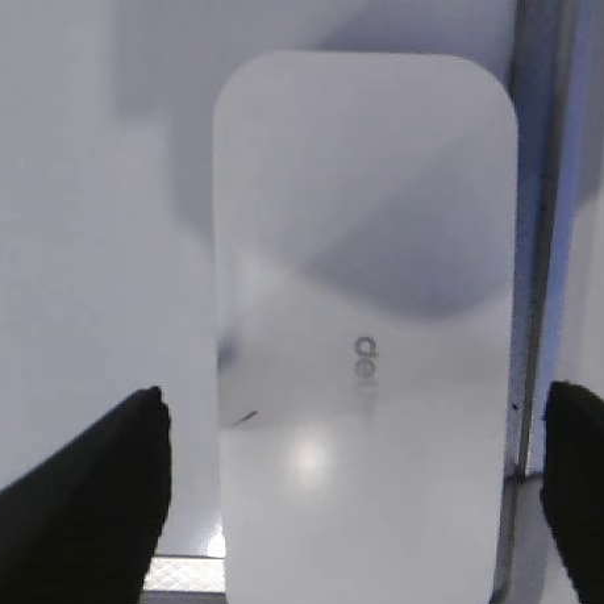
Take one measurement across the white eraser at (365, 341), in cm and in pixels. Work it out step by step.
Physical size: about 6.2 cm
Endpoints: (217, 341), (509, 341)
Size in the image = 509 - 217 = 292 px
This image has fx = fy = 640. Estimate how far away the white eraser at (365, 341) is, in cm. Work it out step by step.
Distance from the camera = focal length * physical size / size in the image = 640 * 6.2 / 292 = 13.6 cm
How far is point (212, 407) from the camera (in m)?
0.176
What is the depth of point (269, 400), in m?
0.138
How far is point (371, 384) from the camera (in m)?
0.138
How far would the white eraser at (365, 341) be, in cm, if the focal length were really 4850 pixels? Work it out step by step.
Distance from the camera = focal length * physical size / size in the image = 4850 * 6.2 / 292 = 103.0 cm
